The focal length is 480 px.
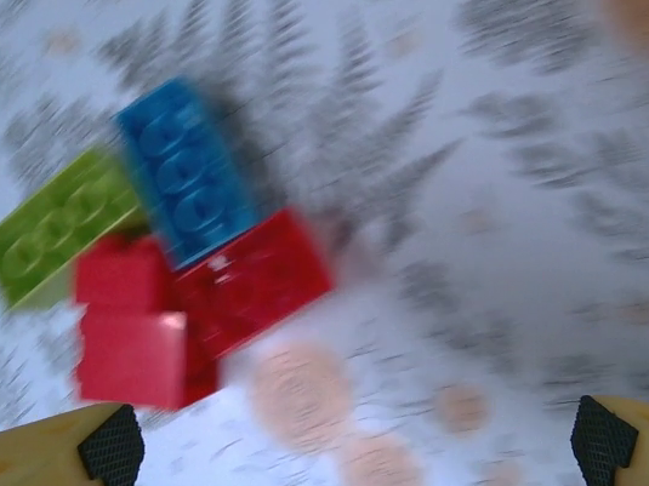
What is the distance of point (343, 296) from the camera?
6.96 inches

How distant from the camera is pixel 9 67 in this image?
0.724ft

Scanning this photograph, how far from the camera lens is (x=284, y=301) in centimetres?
16.0

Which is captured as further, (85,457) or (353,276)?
(353,276)

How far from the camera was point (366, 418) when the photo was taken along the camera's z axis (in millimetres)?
171

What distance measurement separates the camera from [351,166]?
0.180 m

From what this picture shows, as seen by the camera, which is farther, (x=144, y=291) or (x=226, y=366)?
(x=226, y=366)

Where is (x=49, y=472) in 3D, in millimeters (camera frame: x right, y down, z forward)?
(-39, 33, 70)

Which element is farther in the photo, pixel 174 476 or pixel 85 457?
pixel 174 476

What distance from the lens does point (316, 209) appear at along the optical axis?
0.182 m

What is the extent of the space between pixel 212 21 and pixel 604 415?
19.6 centimetres

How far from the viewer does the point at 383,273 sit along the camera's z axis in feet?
0.571

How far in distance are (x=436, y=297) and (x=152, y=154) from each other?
0.377ft

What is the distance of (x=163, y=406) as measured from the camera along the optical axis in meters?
0.158

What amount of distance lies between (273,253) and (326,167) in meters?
0.043

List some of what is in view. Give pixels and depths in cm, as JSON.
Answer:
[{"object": "loose blue brick", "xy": [186, 170], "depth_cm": 17.1}]

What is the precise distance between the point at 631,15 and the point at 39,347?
0.265 meters

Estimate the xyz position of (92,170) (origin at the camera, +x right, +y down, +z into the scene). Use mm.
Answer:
(-87, -28, 183)
